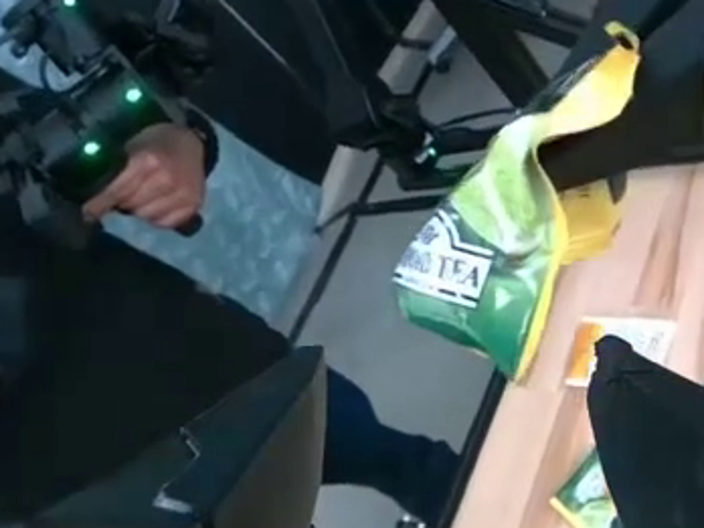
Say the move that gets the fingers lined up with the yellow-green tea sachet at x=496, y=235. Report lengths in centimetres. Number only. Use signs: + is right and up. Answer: (0.5, 1.9)
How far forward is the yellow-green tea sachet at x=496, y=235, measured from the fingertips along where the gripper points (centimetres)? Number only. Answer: 1.7
